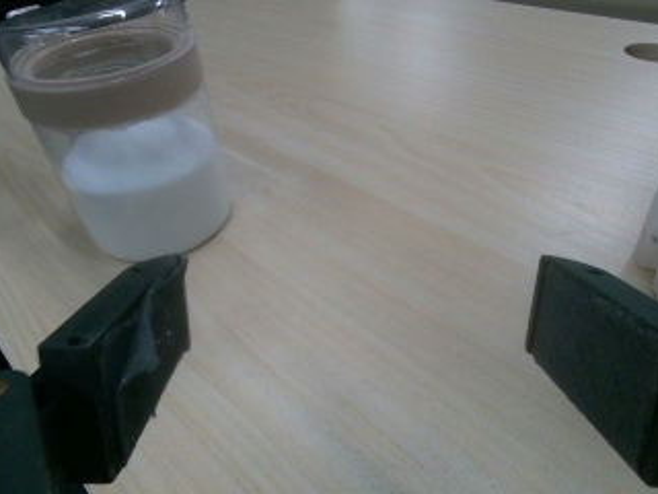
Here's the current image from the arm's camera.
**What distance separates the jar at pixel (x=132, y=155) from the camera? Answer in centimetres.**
18.9 centimetres

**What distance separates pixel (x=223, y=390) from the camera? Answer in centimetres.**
17.4 centimetres

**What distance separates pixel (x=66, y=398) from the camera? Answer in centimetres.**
6.2 centimetres

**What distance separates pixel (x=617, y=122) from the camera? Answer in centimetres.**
30.4 centimetres

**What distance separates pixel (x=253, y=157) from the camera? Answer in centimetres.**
29.9 centimetres

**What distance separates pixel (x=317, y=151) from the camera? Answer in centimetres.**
29.9 centimetres

